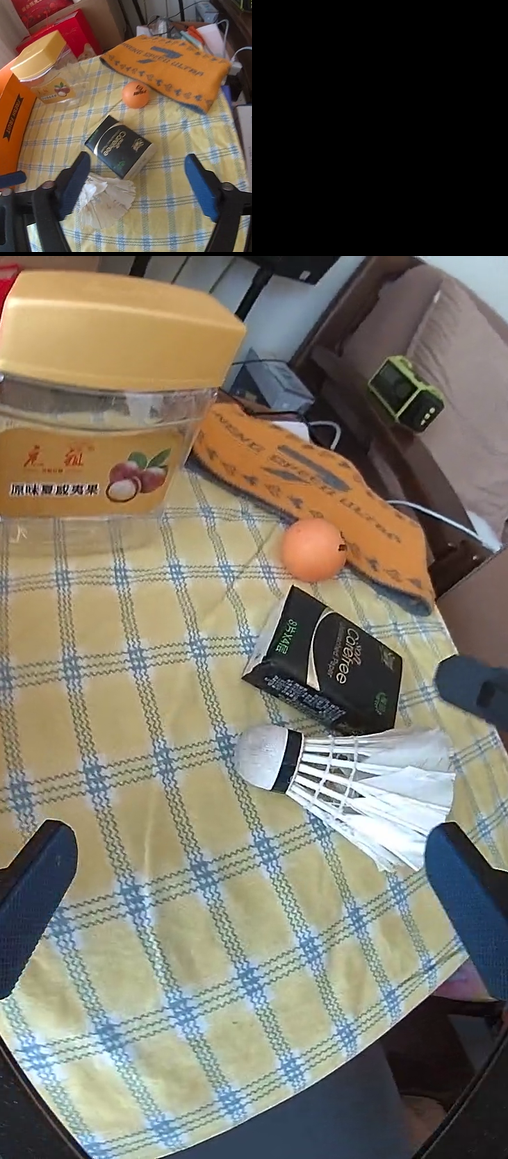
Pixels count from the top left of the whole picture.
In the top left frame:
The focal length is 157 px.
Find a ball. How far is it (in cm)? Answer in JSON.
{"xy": [136, 95], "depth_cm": 20.3}
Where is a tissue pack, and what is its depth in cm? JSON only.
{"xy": [121, 147], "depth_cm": 17.3}
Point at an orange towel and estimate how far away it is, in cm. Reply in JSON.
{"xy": [166, 69], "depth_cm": 24.1}
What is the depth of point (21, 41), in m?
0.506
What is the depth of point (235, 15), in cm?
35.9
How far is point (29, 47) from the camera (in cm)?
19.4
